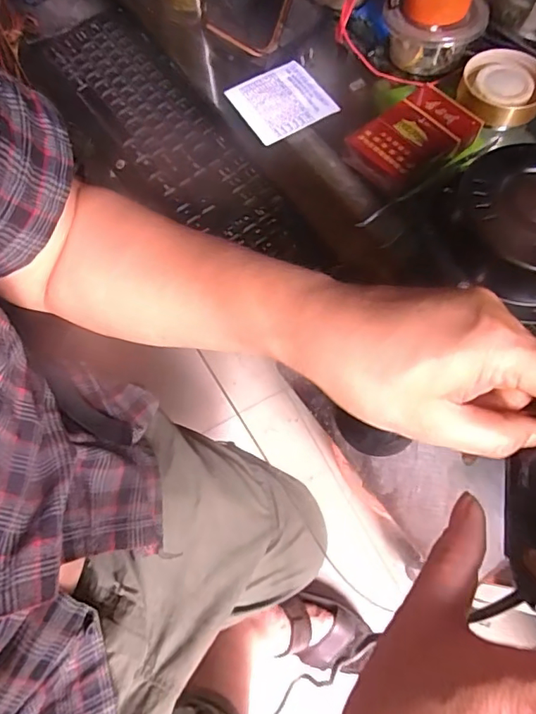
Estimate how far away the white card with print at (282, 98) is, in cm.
41.8
